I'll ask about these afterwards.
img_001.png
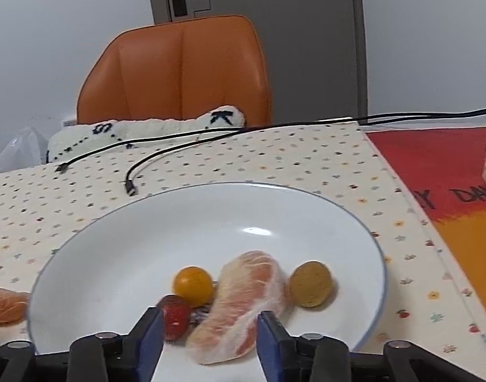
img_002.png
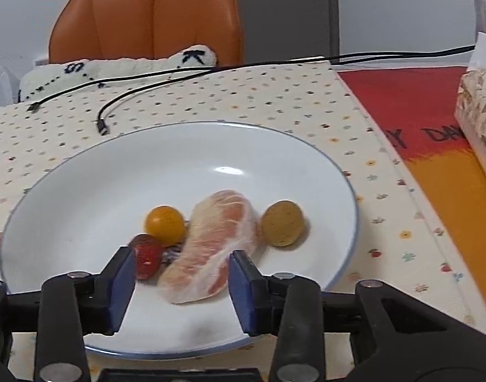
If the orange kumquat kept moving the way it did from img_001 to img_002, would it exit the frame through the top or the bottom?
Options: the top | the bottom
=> the top
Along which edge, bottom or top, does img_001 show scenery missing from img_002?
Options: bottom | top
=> top
